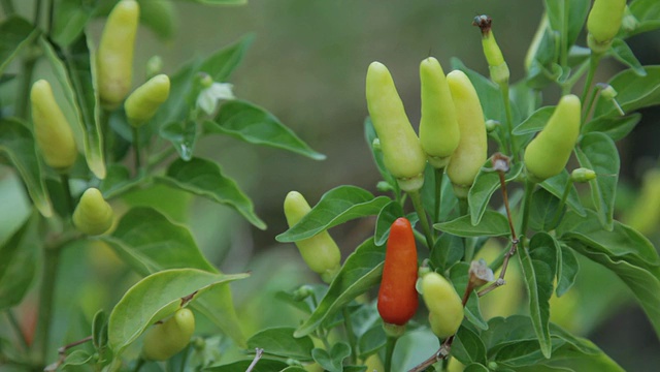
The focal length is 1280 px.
Q: Report the point-to-point distance between the surface at (548, 167) and the red chili pepper at (399, 276).
a: 56 mm
b: 14 mm
c: 28 mm
A: a
Q: I need to know: is the unripe pepper at (394, 129) nearer the camera than the green leaf at (171, 252) is?
a: No
b: Yes
A: b
Q: Would the surface at (399, 247) be more than 900 mm from the camera in this shot?
a: Yes
b: No
A: b
